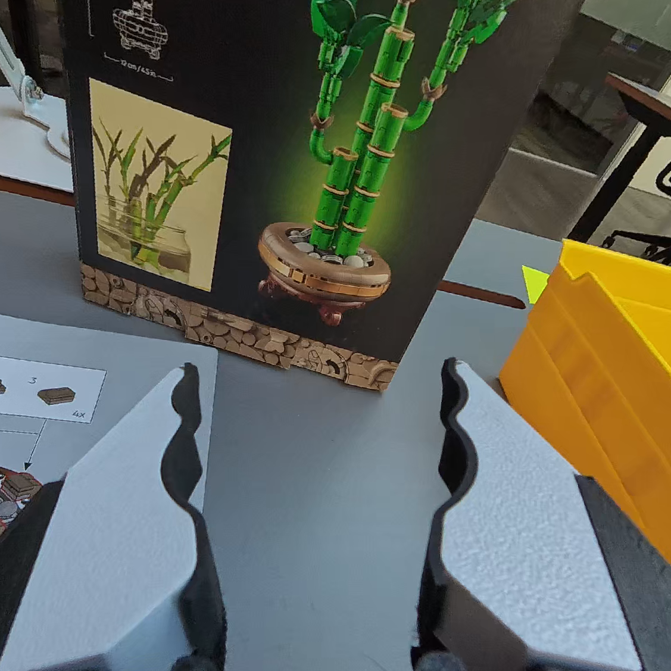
The camera sees the point at x=69, y=350 at a depth of 25.4 centimetres.
Straight-line distance, the point at x=589, y=629 to the point at x=154, y=377: 23.7 centimetres.
Comparing the point at x=437, y=318 with the point at x=154, y=377, the object at greater depth is the point at x=437, y=318.
